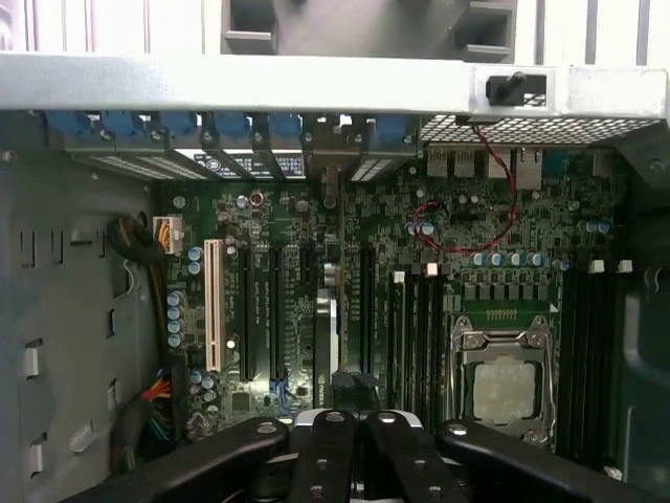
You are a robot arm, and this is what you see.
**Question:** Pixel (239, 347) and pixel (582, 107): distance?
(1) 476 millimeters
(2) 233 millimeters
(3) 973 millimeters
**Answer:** (2) 233 millimeters

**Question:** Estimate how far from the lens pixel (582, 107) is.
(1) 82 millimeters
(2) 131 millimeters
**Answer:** (2) 131 millimeters

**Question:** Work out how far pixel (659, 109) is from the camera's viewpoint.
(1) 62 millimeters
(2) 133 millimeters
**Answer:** (2) 133 millimeters

